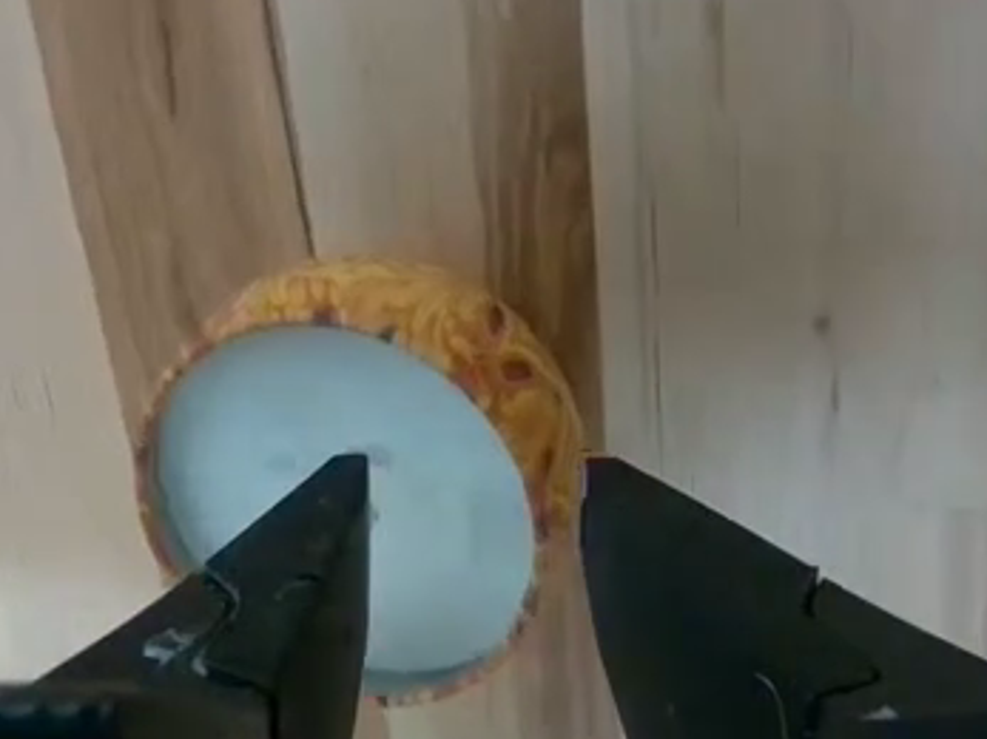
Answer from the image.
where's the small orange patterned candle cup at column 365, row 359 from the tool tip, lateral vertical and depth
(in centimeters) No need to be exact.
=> left 1, up 2, forward 0
